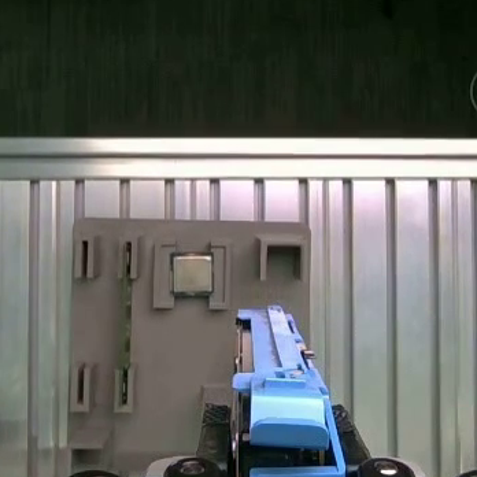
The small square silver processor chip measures 33 millimetres across.
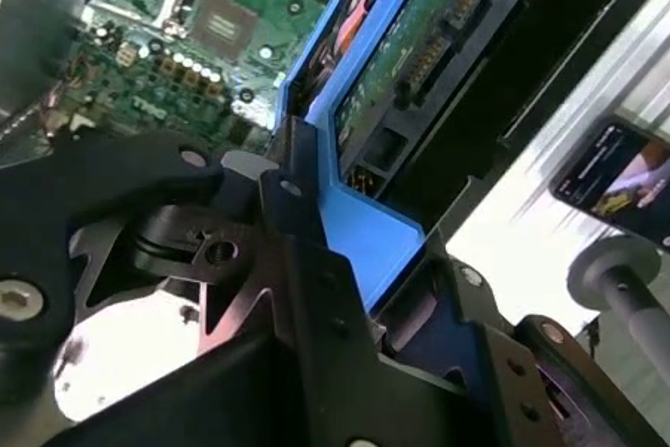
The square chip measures 42 millimetres across.
